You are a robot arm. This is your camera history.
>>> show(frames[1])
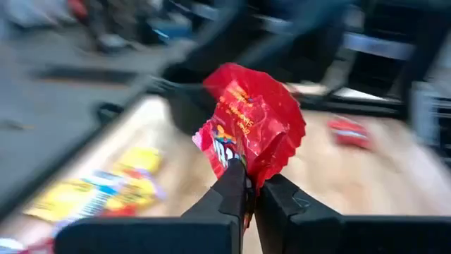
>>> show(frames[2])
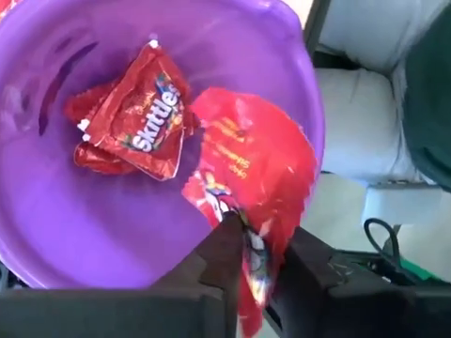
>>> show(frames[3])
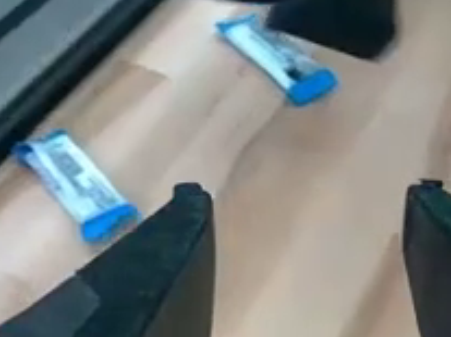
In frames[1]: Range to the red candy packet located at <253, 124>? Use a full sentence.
Measured from the camera, the red candy packet located at <253, 124> is 10.0 centimeters away.

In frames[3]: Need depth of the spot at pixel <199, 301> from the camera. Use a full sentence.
The picture puts the spot at pixel <199, 301> at a depth of 9.0 centimeters.

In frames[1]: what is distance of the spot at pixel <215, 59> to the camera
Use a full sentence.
Looking through the camera, the spot at pixel <215, 59> is about 16.2 centimeters away.

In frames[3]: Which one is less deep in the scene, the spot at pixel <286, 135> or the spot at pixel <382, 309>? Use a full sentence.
In the comparison between the spot at pixel <286, 135> and the spot at pixel <382, 309>, the closer to the camera is the spot at pixel <382, 309>.

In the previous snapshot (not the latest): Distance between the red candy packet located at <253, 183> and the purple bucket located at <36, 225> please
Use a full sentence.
Measured in 3D, the distance from the red candy packet located at <253, 183> to the purple bucket located at <36, 225> is 11.0 centimeters.

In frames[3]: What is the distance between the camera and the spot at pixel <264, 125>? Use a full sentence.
The camera sees the spot at pixel <264, 125> at a depth of 43.3 centimeters.

